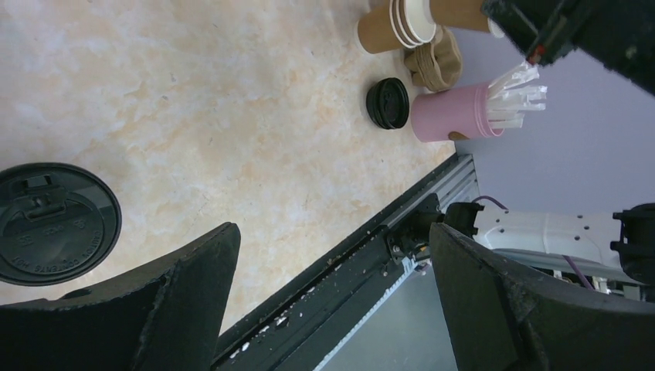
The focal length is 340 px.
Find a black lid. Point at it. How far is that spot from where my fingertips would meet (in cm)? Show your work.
Where the fingertips would meet: pixel (332, 229), depth ≈ 14.9 cm
Black lid: pixel (60, 209), depth ≈ 23.8 cm
Forward = object depth − fingertip depth = 23.8 − 14.9 = 8.9 cm
Right of the fingertips ≈ -19.6 cm
Down from the fingertips ≈ -0.2 cm
Distance = √(forward² + right² + down²) = √(8.9² + (-19.6)² + (-0.2)²) = 21.5 cm
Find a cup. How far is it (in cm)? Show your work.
Location: (449, 112)
Edge pixels: (412, 124), (486, 110)
Span in the image = √((486 − 412)² + (124 − 110)²) = 75 px
Physical span ≈ 15.3 cm
Depth = focal length × physical span / span in the image = 340 × 15.3 / 75 = 69.4 cm
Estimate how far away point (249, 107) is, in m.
0.451
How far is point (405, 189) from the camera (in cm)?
69.7
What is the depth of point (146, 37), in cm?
36.4
